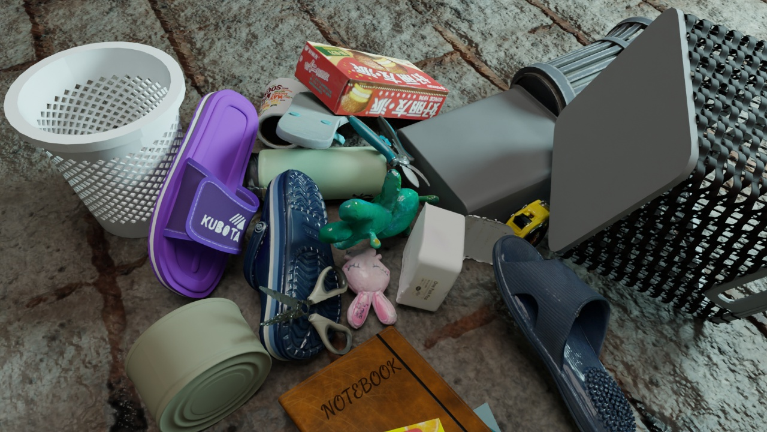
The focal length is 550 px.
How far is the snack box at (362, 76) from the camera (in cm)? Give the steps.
Edges: (294, 72), (444, 102)
True size across the line of sight ≈ 24.1 cm
Apparent size = √((444 - 294)² + (102 - 72)²) = 153 px
Distance = focal length × true size / apparent size = 550 × 24.1 / 153 = 86.6 cm
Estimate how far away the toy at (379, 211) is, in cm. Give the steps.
Edges: (319, 237), (438, 199)
True size across the line of sight ≈ 15.7 cm
Apparent size = √((438 - 319)² + (237 - 199)²) = 125 px
Distance = focal length × true size / apparent size = 550 × 15.7 / 125 = 69.1 cm
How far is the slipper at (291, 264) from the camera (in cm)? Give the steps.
Edges: (272, 180), (314, 356)
True size across the line of sight ≈ 22.5 cm
Apparent size = √((314 - 272)² + (356 - 180)²) = 181 px
Distance = focal length × true size / apparent size = 550 × 22.5 / 181 = 68.4 cm
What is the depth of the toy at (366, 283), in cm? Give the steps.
Edges: (374, 249), (382, 323)
True size across the line of sight ≈ 9.4 cm
Apparent size = √((382 - 374)² + (323 - 249)²) = 74 px
Distance = focal length × true size / apparent size = 550 × 9.4 / 74 = 69.9 cm
